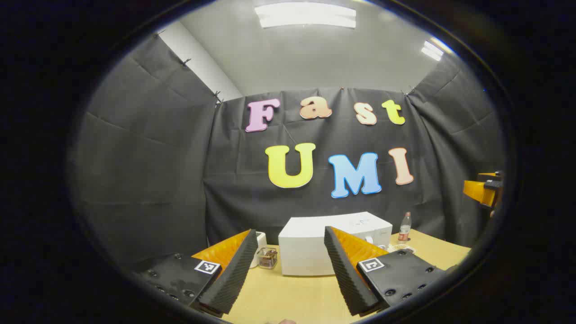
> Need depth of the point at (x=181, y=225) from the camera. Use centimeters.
64.6 cm
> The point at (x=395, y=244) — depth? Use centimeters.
54.1 cm
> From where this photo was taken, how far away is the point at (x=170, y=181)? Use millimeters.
659 mm
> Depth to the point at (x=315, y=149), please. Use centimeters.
99.3 cm
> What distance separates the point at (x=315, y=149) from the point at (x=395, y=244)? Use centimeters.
91.1 cm
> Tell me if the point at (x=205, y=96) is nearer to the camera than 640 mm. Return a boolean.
false
